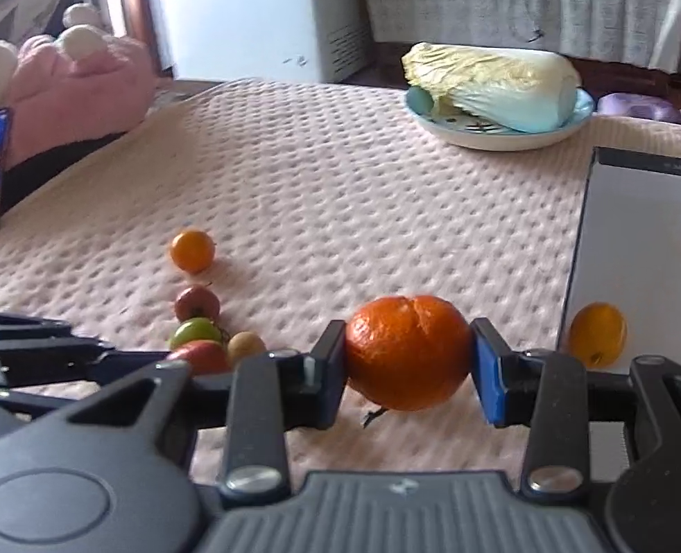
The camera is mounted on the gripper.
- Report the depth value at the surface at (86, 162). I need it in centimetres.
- Somewhere near 55.6 cm.
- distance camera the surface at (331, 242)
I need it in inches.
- 15.2 in from the camera.
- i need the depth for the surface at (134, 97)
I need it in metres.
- Its depth is about 0.579 m.
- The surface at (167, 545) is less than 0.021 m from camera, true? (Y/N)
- N
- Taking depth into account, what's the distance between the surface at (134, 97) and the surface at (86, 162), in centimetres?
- Estimated: 10.1 cm.
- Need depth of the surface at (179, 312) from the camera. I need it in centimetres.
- The surface at (179, 312) sits about 31.3 cm away.
